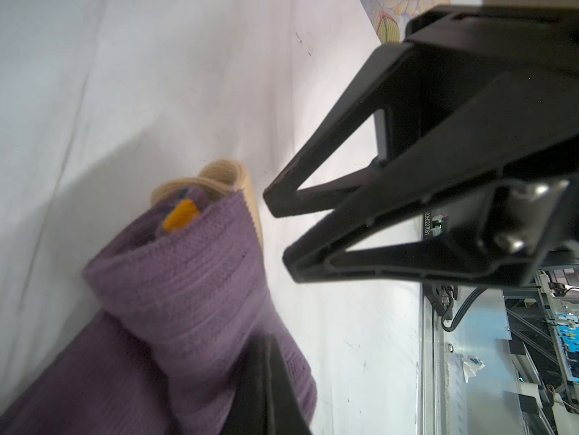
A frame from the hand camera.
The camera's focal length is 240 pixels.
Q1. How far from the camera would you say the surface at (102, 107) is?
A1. Approximately 9.1 cm.

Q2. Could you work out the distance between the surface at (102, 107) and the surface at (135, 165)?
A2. Roughly 2.5 cm.

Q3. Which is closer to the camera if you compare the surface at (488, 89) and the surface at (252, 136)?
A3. Going with the surface at (488, 89).

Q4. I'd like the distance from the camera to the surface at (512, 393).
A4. 54.7 cm or so.

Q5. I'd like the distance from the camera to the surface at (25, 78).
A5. 7.5 cm, roughly.

